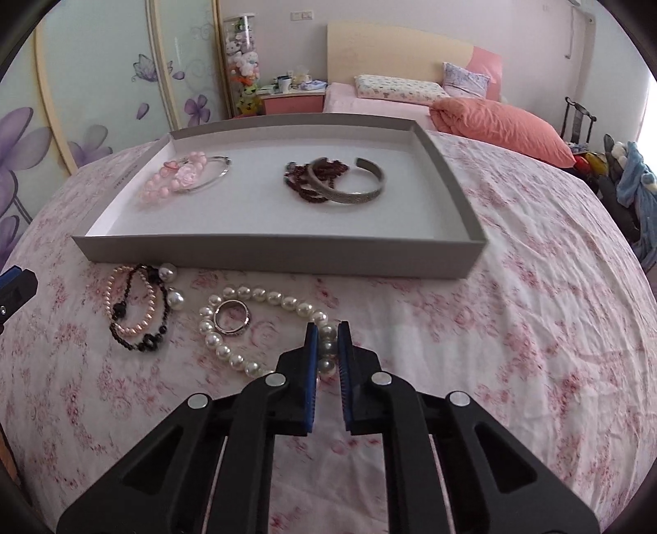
### Depth check: is the point at (278,79) in front of the point at (148,128) from the camera's point of view?
a: No
b: Yes
a: No

### The point at (335,178) — depth?
a: 0.730 metres
b: 0.210 metres
c: 0.391 metres
b: 0.210 metres

### Judging from the image, how far is the point at (361,78) from the point at (148,128)?
a: 5.295 metres
b: 1.410 metres
c: 10.260 metres
d: 2.732 metres
b: 1.410 metres

### Checking: how far is the point at (361,78) from my camera right now?
a: 1.410 metres
b: 0.646 metres
c: 3.078 metres
a: 1.410 metres

### Work out how far the point at (224,339) is from the camera's viewpoint.
a: 0.483 metres
b: 0.195 metres
c: 0.124 metres
d: 0.307 metres
c: 0.124 metres

### Please estimate how far the point at (224,339) lies from the point at (335,178).
a: 0.035 metres
b: 0.074 metres
c: 0.017 metres
d: 0.156 metres
d: 0.156 metres

### Does the point at (390,309) sit beyond the 0.3 metres mark from the camera?
a: Yes
b: No
b: No

